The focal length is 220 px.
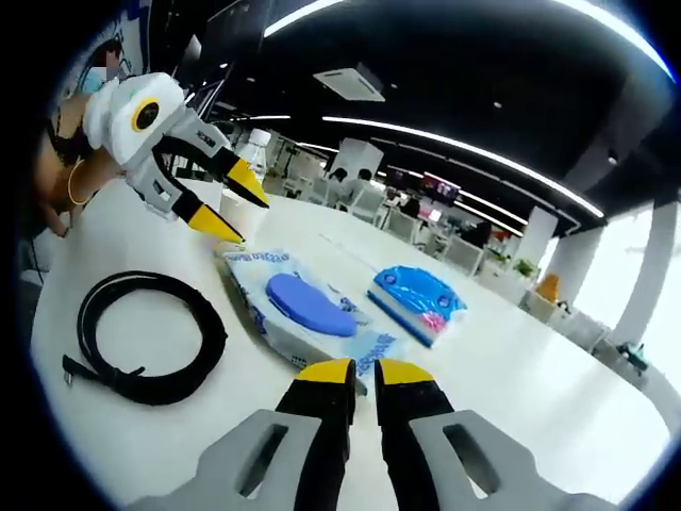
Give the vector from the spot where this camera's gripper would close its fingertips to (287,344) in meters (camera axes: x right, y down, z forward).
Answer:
(-0.072, 0.013, 0.040)

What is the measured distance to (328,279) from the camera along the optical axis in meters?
0.354

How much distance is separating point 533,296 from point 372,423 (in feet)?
10.249

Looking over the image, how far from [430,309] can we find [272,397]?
225 mm

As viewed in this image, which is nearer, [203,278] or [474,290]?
[203,278]

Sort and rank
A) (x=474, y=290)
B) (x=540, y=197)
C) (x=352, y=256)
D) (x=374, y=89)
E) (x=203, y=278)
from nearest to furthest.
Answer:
(x=203, y=278) < (x=352, y=256) < (x=474, y=290) < (x=374, y=89) < (x=540, y=197)

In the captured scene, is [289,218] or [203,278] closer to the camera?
[203,278]

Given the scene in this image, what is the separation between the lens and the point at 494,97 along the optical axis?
6.629 feet

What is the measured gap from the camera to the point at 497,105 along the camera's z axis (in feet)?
7.053

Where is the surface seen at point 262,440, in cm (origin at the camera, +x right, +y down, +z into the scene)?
(-2.9, 5.1, 4.4)

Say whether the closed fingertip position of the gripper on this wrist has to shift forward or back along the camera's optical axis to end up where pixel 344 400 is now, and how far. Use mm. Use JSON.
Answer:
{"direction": "back", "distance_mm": 57}

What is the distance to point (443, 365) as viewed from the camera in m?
0.247

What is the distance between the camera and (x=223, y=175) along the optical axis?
0.519ft

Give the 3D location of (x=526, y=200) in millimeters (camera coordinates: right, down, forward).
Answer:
(3727, -1356, 4076)

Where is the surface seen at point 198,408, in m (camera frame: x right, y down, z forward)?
(-0.103, 0.093, 0.090)

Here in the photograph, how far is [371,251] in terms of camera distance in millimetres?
637

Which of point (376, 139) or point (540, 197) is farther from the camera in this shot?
point (376, 139)

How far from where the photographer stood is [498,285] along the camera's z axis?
102.14 inches

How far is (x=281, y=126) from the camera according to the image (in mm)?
4757

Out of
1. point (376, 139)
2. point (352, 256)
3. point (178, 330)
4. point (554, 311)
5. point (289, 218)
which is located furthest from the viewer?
point (376, 139)

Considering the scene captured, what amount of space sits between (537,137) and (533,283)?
2.173 m

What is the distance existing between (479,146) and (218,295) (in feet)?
14.597

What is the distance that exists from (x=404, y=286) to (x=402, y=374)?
239mm

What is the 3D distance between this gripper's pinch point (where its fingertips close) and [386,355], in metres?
0.069

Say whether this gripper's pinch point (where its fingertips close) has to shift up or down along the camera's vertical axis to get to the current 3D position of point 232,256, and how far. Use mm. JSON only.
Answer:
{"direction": "up", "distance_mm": 60}

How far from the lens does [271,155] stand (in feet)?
15.506

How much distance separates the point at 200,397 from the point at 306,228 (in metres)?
0.528
